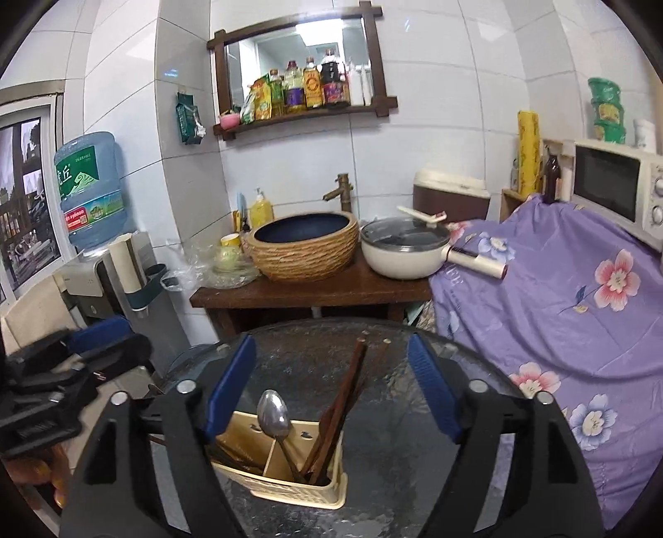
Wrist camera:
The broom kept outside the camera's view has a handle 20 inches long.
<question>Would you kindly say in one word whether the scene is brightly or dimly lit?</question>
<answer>brightly</answer>
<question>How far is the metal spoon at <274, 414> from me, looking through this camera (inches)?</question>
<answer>8.7</answer>
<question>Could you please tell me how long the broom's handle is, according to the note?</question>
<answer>20 inches long</answer>
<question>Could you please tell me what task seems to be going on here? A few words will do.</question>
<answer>handling utensils in a holder</answer>
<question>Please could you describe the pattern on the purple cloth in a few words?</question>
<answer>pink and blue flowers</answer>
